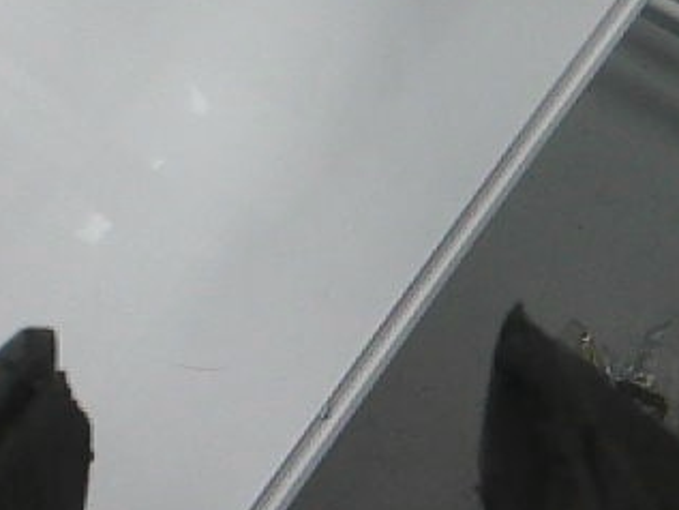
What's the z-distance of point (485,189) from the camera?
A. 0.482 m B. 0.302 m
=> A. 0.482 m
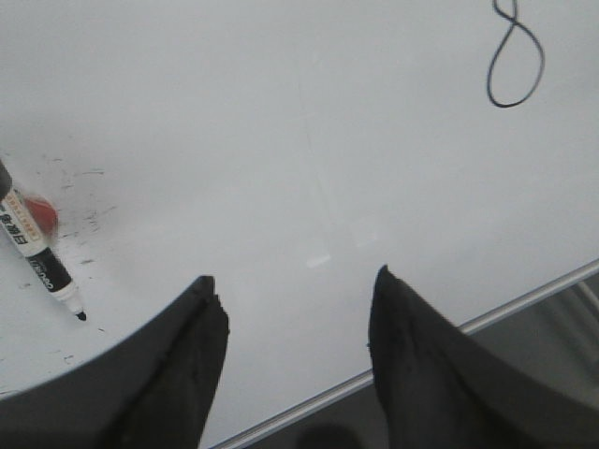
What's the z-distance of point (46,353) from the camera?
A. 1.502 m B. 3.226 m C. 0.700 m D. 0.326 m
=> D. 0.326 m
